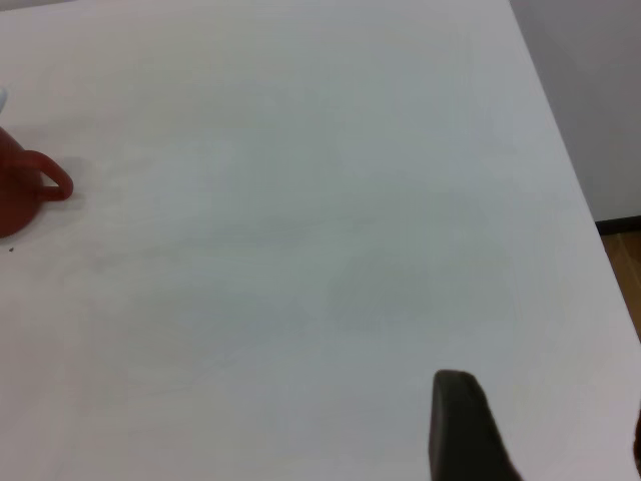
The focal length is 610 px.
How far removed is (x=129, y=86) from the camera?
56.8 cm

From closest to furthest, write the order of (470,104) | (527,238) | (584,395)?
(584,395), (527,238), (470,104)

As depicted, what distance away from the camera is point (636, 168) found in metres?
1.021

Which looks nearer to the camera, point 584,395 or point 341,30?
point 584,395

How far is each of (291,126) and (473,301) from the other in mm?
218

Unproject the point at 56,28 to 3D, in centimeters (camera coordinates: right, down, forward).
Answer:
(-25.5, -21.5, 60.7)

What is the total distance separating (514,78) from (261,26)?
0.244 metres

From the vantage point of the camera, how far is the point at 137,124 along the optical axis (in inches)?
21.49

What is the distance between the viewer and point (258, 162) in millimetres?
522

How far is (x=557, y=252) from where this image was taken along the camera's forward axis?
18.59 inches

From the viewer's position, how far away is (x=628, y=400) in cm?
41.8

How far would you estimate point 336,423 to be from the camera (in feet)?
1.366

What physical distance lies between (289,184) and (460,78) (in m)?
0.190

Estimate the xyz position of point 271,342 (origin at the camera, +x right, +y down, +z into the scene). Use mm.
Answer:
(-32, 71, 445)

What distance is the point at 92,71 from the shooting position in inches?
22.76

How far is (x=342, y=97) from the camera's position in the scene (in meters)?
0.553

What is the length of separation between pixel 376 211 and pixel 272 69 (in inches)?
7.12

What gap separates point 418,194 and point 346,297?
4.30 inches

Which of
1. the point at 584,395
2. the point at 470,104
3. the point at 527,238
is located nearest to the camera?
the point at 584,395

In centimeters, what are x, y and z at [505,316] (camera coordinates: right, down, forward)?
(13.9, 5.2, 44.8)

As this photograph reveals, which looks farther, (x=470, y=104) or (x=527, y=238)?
(x=470, y=104)

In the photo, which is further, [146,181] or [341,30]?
[341,30]

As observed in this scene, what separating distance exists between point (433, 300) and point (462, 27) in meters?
0.288
